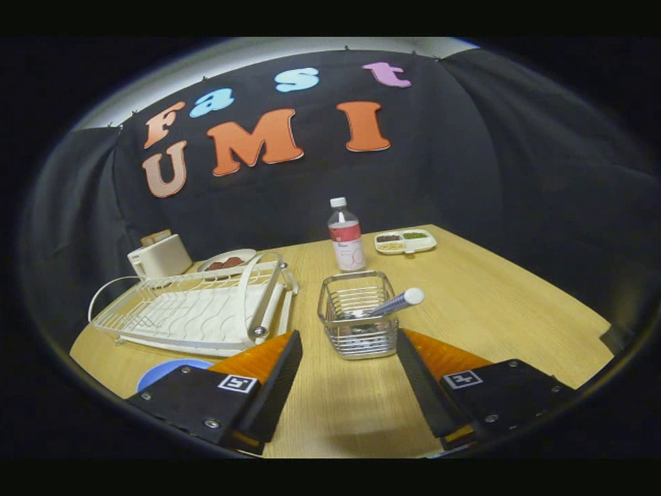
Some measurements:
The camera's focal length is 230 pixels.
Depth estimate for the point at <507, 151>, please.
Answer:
54.5 cm
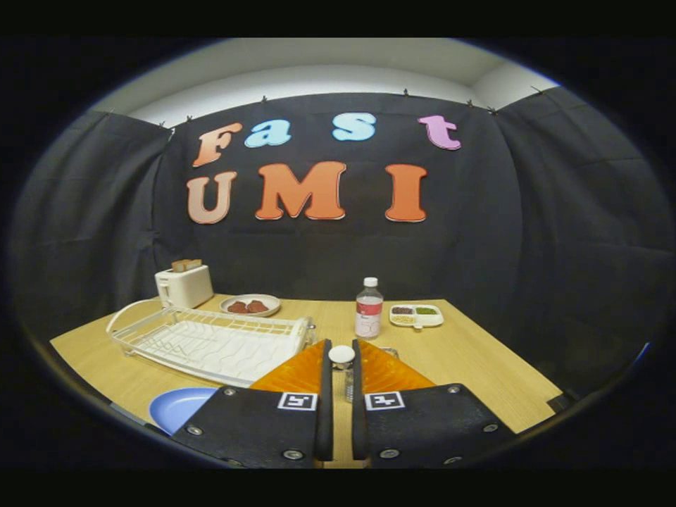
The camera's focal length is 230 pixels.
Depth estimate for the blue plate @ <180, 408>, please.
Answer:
19.9 cm
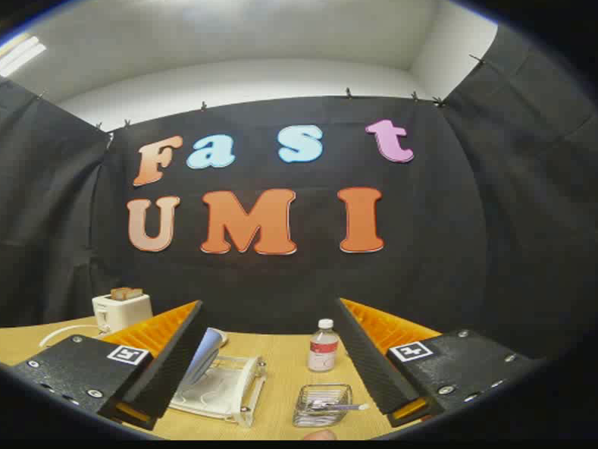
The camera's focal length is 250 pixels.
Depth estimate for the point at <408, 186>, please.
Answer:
82.0 cm
